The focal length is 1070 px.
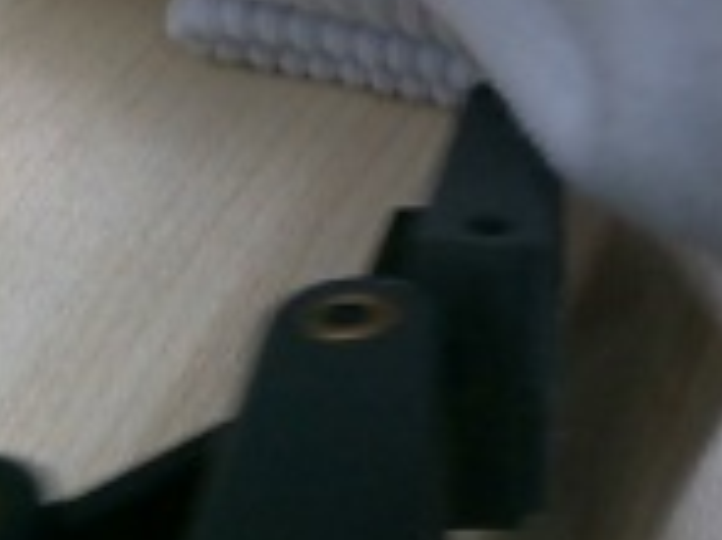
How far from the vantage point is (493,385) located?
0.07m

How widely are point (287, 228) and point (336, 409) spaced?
0.201ft

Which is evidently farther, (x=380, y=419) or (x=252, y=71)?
(x=252, y=71)

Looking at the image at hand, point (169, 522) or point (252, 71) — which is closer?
point (169, 522)

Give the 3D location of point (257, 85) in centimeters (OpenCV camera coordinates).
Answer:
(-1.1, -2.0, 12.2)

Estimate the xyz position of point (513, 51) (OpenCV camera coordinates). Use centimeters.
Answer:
(1.2, -1.7, 8.4)

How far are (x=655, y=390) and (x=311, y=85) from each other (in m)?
0.05

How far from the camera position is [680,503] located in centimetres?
11.1

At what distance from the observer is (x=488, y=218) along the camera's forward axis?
0.07 m

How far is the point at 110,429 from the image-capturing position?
0.371 feet

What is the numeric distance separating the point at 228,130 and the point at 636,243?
0.151 feet

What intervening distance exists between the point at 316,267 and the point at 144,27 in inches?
1.30

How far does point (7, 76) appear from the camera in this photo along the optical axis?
0.12 m

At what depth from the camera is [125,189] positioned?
4.68 inches

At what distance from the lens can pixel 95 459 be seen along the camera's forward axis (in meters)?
0.11

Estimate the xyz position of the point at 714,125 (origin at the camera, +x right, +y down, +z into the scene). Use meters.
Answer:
(0.028, -0.011, 0.080)

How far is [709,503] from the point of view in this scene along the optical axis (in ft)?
0.36

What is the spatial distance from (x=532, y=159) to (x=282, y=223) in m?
0.04

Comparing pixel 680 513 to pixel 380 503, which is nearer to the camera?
pixel 380 503

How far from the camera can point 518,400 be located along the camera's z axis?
71 mm
